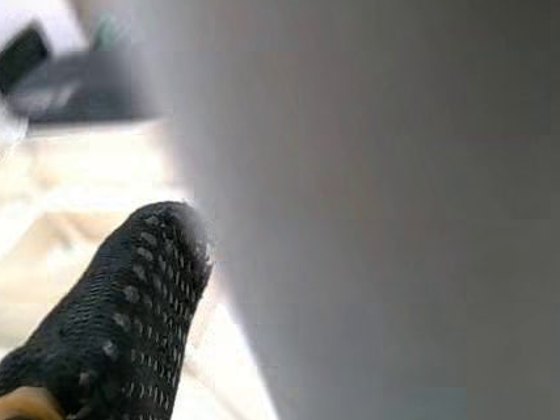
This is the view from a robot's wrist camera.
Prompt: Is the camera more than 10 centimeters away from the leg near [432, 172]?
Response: No.

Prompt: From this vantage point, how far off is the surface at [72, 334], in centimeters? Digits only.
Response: 6.5

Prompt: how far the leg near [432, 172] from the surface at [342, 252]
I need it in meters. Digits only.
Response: 0.014

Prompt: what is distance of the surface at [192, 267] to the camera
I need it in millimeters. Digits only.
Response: 89

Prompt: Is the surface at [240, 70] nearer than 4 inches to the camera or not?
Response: Yes.

